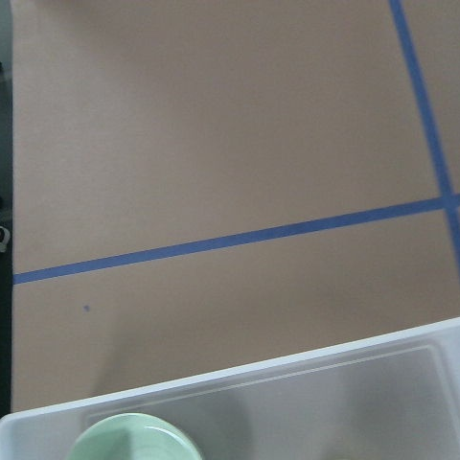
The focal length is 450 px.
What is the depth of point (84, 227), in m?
0.434
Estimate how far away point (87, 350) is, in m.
0.406
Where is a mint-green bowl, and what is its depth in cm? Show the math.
Location: (123, 436)
Opposite edges: (80, 436), (187, 436)
Span in pixels = 187 - 80 = 107 px
Actual span: about 9.0 cm
Distance from the camera = focal length * actual span / span in pixels = 450 * 9.0 / 107 = 37.9 cm
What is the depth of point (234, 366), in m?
0.380
